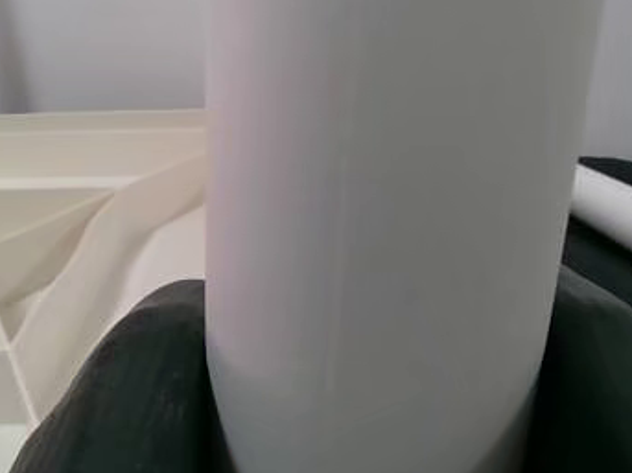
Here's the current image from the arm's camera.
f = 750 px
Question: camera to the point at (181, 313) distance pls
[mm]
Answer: 74 millimeters.

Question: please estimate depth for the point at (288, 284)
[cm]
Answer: 6.2 centimeters.

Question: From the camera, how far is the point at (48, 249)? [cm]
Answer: 35.7 centimeters.

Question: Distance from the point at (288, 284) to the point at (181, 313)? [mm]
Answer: 16 millimeters.

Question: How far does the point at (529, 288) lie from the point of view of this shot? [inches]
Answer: 2.6 inches.

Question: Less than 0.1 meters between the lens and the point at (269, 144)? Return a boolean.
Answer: True

